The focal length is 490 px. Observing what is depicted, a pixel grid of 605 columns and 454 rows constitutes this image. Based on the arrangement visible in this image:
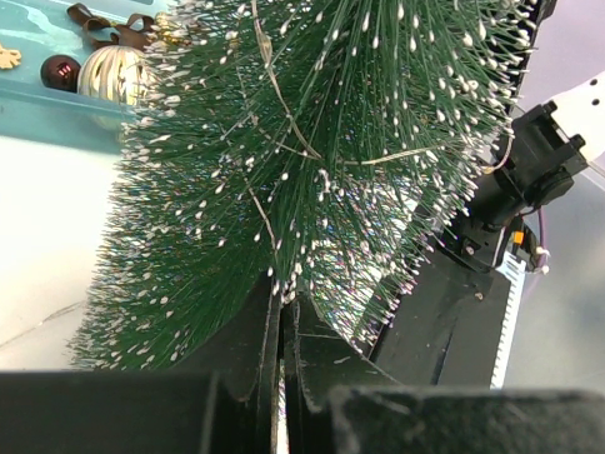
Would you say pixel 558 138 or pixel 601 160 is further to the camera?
pixel 601 160

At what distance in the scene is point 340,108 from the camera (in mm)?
130

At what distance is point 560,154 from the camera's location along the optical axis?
48.7 centimetres

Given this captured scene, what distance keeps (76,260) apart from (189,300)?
0.254m

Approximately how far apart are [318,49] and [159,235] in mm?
77

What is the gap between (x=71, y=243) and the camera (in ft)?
1.237

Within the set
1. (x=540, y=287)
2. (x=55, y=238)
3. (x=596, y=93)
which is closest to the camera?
(x=55, y=238)

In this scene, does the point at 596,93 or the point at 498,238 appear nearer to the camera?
the point at 596,93

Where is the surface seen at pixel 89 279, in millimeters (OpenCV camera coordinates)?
(-165, 41, 368)

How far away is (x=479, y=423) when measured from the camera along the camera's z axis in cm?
3.2

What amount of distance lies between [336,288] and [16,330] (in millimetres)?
276

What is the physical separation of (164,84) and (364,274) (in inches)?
3.30

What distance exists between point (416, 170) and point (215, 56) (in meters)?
0.066

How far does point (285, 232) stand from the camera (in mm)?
142

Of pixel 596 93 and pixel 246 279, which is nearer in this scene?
pixel 246 279

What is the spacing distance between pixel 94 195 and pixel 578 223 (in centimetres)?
65.2

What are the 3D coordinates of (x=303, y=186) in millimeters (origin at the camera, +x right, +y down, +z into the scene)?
(0, -11, 138)

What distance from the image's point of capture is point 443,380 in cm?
45.7

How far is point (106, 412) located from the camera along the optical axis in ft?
0.104

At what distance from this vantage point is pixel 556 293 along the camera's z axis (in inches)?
23.86

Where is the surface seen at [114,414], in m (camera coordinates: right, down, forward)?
(-0.012, 0.012, 0.031)

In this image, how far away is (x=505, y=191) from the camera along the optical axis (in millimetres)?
551

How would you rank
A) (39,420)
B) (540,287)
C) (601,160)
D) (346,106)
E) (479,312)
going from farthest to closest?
(601,160), (540,287), (479,312), (346,106), (39,420)
